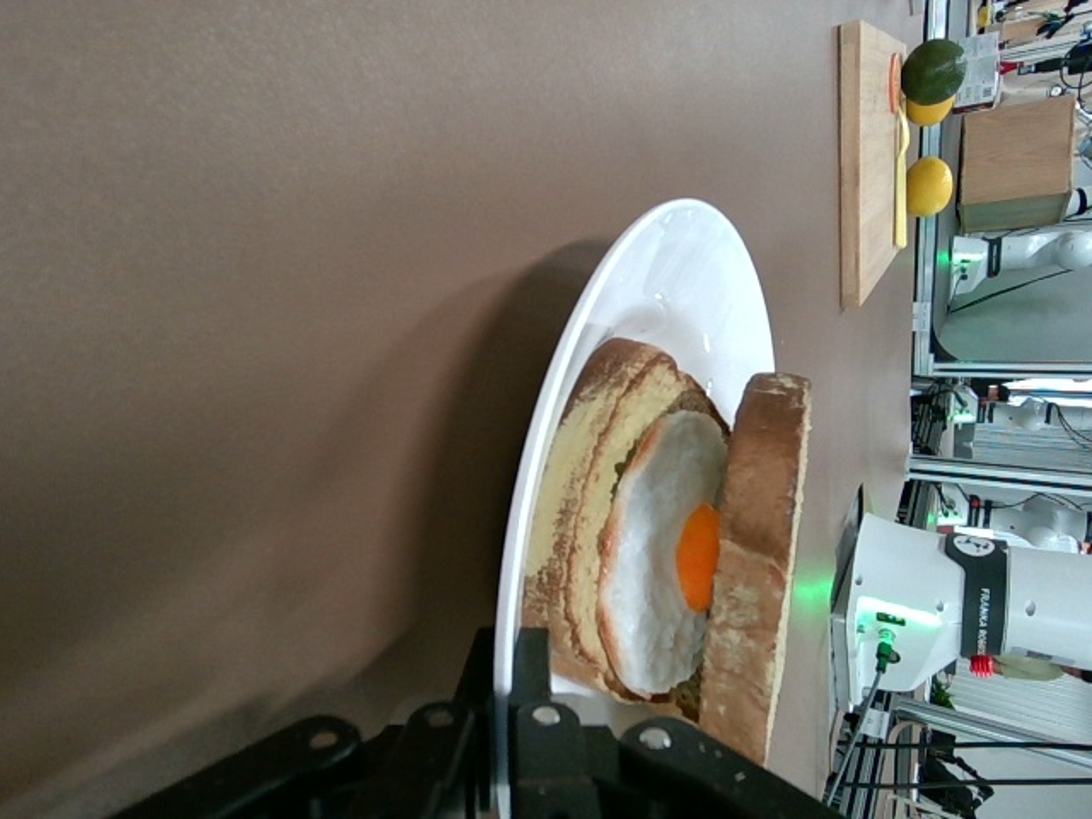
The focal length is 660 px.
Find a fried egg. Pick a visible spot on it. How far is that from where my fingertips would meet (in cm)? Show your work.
Where the fingertips would meet: pixel (509, 666), depth ~ 16.4 cm
Fried egg: pixel (661, 545), depth ~ 19.2 cm
Forward = object depth - fingertip depth = 19.2 - 16.4 = 2.8 cm
Right of the fingertips ~ 4.2 cm
Down from the fingertips ~ -2.5 cm
Total distance = sqrt(forward**2 + right**2 + down**2) = sqrt(2.8**2 + 4.2**2 + (-2.5)**2) = 5.6 cm
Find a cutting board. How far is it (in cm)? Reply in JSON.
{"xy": [865, 120], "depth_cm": 58.0}
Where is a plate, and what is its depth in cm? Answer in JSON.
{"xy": [676, 289], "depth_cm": 22.8}
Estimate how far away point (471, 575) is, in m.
0.17
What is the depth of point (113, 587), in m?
0.10
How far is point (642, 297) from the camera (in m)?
0.21
